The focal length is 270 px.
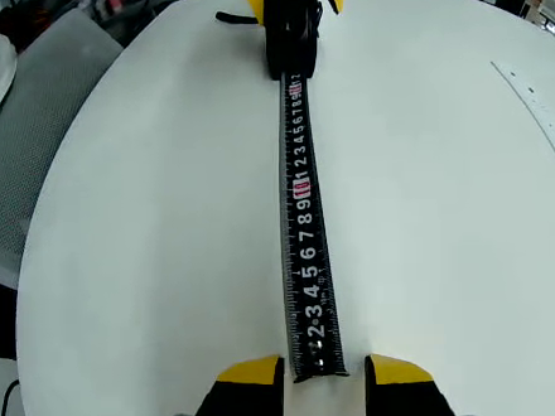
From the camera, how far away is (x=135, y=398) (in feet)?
0.394

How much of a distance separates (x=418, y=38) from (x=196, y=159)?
1.007 feet

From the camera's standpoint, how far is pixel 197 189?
0.596 ft

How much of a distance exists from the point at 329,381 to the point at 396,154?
0.503 feet

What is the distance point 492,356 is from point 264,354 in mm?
135

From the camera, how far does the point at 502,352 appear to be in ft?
0.325

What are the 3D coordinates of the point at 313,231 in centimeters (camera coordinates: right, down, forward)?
(1.9, 1.2, 13.9)

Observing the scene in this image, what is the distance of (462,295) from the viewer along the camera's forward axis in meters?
0.122

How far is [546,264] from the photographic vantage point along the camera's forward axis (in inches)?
4.56

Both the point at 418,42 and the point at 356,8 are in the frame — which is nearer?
the point at 418,42

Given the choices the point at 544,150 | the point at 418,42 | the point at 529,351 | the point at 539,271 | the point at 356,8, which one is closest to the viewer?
the point at 529,351

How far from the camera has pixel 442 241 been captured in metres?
0.140

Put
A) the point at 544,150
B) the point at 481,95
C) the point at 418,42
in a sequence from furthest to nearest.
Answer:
the point at 418,42, the point at 481,95, the point at 544,150

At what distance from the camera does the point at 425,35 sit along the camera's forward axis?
0.875ft

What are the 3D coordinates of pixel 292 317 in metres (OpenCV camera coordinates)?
(0.006, 0.052, 0.121)

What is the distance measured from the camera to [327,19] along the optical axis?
0.979 feet

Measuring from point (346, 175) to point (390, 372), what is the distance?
0.407ft

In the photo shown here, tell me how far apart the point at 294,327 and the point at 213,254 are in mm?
67

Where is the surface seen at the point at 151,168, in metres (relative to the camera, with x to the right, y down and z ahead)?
(-0.103, -0.033, 0.200)

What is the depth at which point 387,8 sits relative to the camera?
1.053 feet

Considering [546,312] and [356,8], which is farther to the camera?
[356,8]

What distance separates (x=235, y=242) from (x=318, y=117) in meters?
0.114

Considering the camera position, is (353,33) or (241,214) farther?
(353,33)
